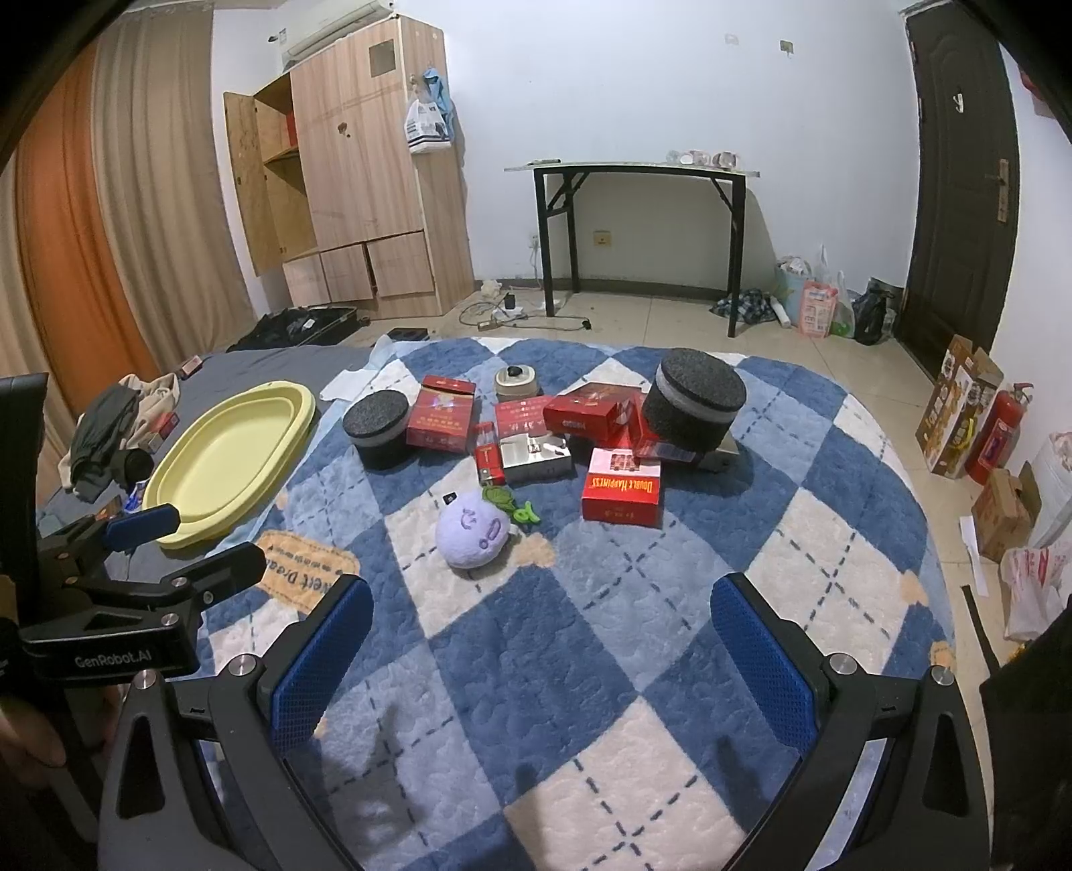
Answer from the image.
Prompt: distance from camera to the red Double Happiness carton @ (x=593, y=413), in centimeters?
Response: About 36.3 centimeters.

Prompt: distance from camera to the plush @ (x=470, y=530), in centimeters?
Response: About 30.8 centimeters.

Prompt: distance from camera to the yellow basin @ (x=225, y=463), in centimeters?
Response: About 47.9 centimeters.

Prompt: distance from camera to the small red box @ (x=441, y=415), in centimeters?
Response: About 42.2 centimeters.

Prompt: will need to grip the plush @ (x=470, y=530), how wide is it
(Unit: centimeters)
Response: Close to 5.6 centimeters.

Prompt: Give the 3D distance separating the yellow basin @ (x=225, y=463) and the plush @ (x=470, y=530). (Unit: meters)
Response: approx 0.434 meters

